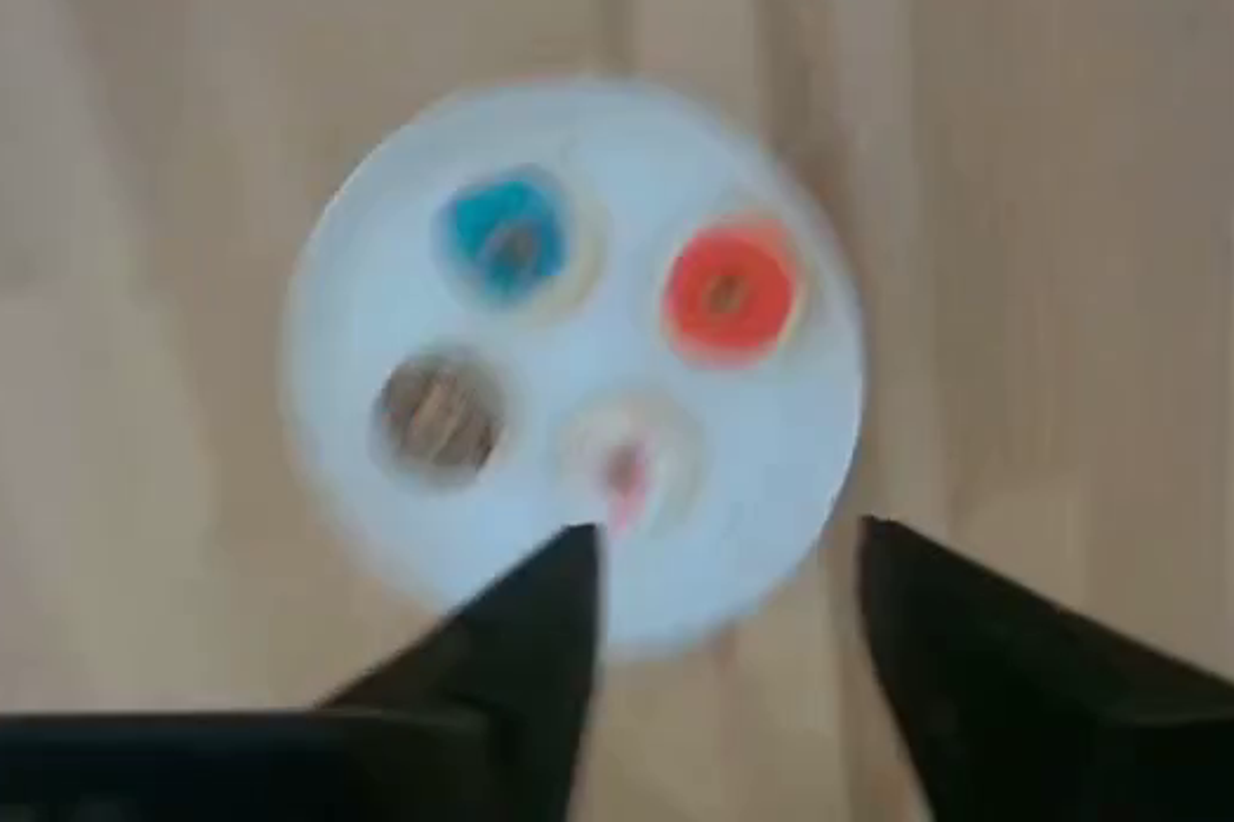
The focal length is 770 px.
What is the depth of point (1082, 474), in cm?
27.1
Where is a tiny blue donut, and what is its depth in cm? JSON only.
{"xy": [507, 213], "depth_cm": 25.3}
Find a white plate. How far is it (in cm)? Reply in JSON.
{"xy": [658, 166], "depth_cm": 24.4}
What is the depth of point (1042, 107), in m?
0.239
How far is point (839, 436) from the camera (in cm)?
25.1
